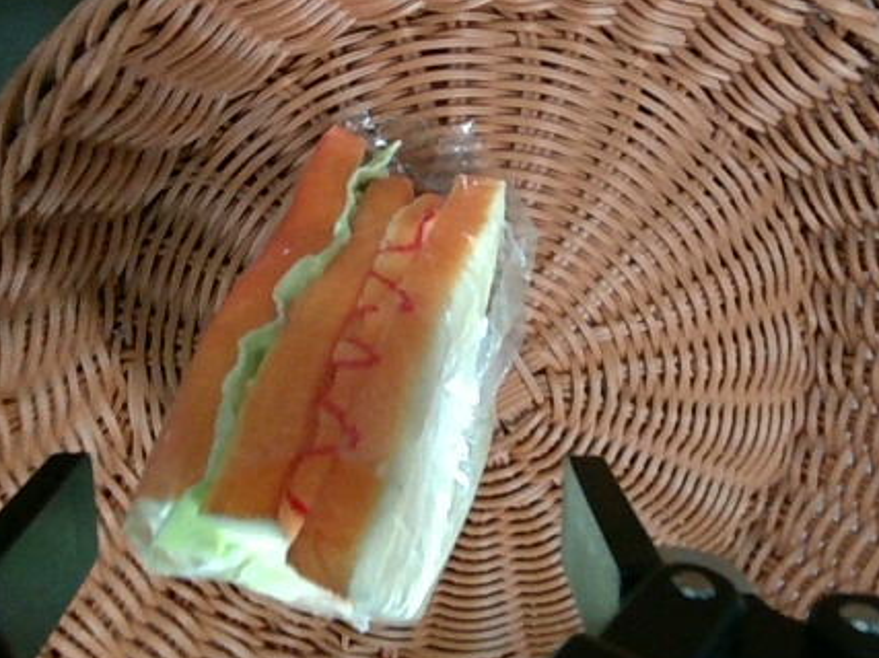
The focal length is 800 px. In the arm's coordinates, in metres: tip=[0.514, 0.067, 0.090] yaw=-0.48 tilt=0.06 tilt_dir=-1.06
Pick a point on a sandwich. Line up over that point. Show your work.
Sandwich: pixel (338, 393)
Where the gripper would land: (335, 471)
Error right in the picture ≈ 0.002 m
Error up in the picture ≈ 0.024 m
Picture right, in the arm's axes = (cos(yaw), sin(yaw)) = (cos(-0.48), sin(-0.48)) = (0.887, -0.462)
Picture up, in the arm's axes = (-sin(yaw), cos(yaw)) = (0.462, 0.887)
Move = error right · picture right + error up · picture up = 0.002 · (0.887, -0.462) + 0.024 · (0.462, 0.887) = (0.013, 0.020) m
New position = tip + move = (0.514, 0.067) + (0.013, 0.020) = (0.527, 0.087) m
Length of the move = √(0.013² + 0.020²) = 0.024 m
Lined up to begin with (within 0.02 m)? 0.024 ≥ 0.02, so no
